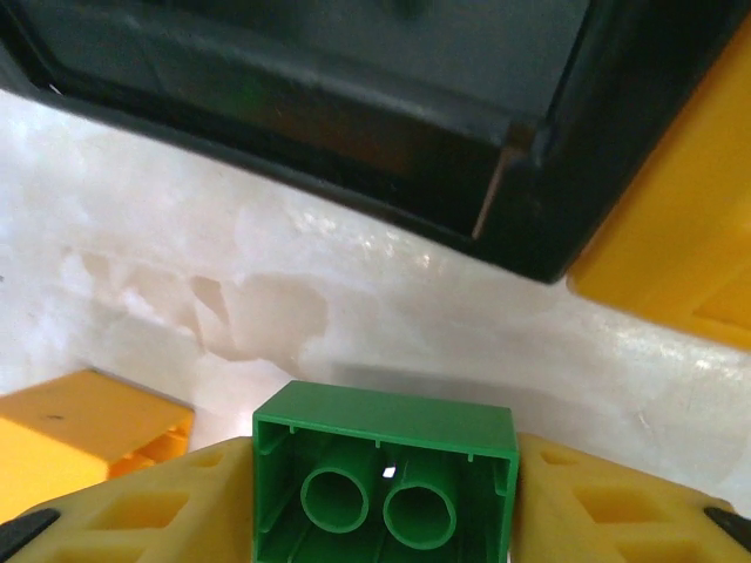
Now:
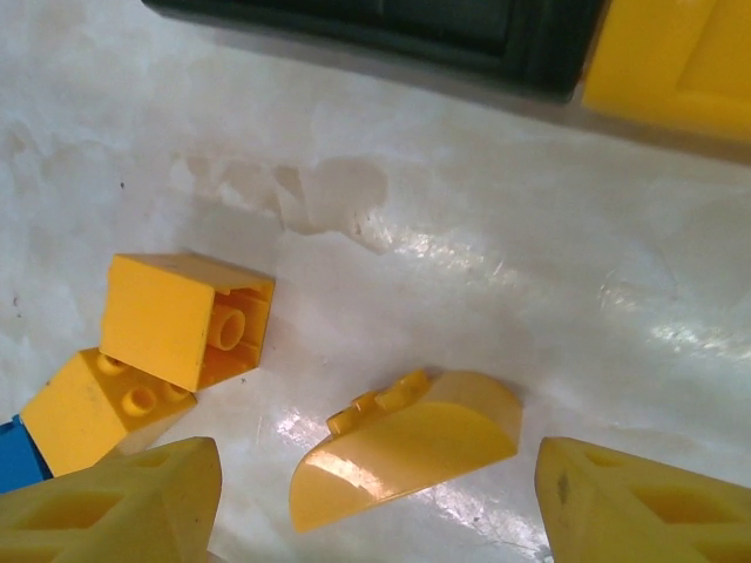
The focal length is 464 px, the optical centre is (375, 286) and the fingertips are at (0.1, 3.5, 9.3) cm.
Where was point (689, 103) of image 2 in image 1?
[704, 324]
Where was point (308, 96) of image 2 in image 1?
[229, 198]
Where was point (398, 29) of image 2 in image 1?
[336, 176]
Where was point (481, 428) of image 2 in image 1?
out of view
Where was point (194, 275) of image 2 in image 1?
[83, 438]
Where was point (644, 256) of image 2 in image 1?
[623, 418]
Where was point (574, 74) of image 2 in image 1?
[562, 271]
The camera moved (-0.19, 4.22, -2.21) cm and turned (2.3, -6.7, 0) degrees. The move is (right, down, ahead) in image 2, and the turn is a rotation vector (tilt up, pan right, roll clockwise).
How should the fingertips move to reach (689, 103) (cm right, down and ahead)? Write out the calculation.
In image 1: (704, 324)
Lens distortion: small
Corrected for the turn = (704, 324) rotated by (-2.3, 6.7, 0) degrees = (795, 348)
Disparity in y = 348 − 103 = 245 px
Pixels from centre = 348 − 286 = 62 px
Depth = (focal length × move down − pixels from centre × move ahead) ÷ disparity = (464 × 4.22 − 62 × (-2.21)) ÷ 245 = (1958.08 − (-137.02)) ÷ 245 = 2095.1 ÷ 245 = 8.6 cm
Right of the camera = (x − centre x) × depth ÷ focal length = (689 − 375) × 8.6 ÷ 464 = 5.8 cm
Down from the camera = (y − centre y) × depth ÷ focal length = (103 − 286) × 8.6 ÷ 464 = -3.4 cm
From the fingertips = (right, down, depth) − fingertips = (5.8, -3.4, 8.6) − (0.1, 3.5, 9.3) = (5.7, -6.9, -0.7) cm
Between the fingers? no
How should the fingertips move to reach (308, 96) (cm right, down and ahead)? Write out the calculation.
In image 1: (229, 198)
Lens distortion: small
Corrected for the turn = (229, 198) rotated by (-2.3, 6.7, 0) degrees = (288, 219)
Disparity in y = 219 − 96 = 123 px
Pixels from centre = 219 − 286 = -67 px
Depth = (focal length × move down − pixels from centre × move ahead) ÷ disparity = (464 × 4.22 − (-67) × (-2.21)) ÷ 123 = (1958.08 − 148.07) ÷ 123 = 1810.01 ÷ 123 = 14.7 cm
Right of the camera = (x − centre x) × depth ÷ focal length = (308 − 375) × 14.7 ÷ 464 = -2.1 cm
Down from the camera = (y − centre y) × depth ÷ focal length = (96 − 286) × 14.7 ÷ 464 = -6.0 cm
From the fingertips = (right, down, depth) − fingertips = (-2.1, -6.0, 14.7) − (0.1, 3.5, 9.3) = (-2.2, -9.5, 5.4) cm
Between the fingers? no
